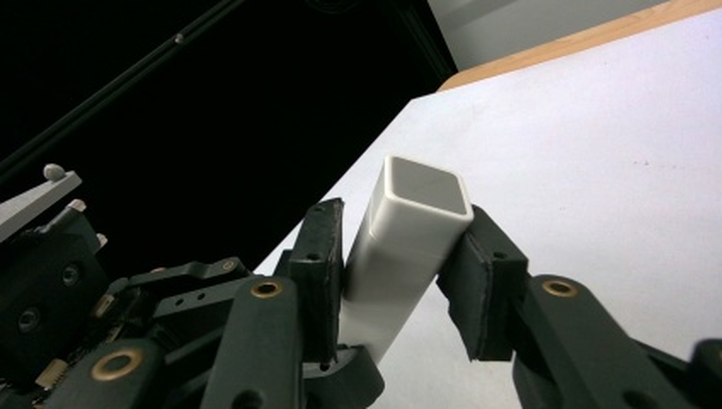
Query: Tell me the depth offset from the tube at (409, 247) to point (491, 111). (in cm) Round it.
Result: Roughly 31 cm
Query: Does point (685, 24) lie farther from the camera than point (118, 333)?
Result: Yes
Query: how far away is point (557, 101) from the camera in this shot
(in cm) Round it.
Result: Roughly 33 cm
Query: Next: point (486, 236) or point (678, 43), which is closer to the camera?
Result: Point (486, 236)
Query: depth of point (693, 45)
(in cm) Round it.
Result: Roughly 27 cm
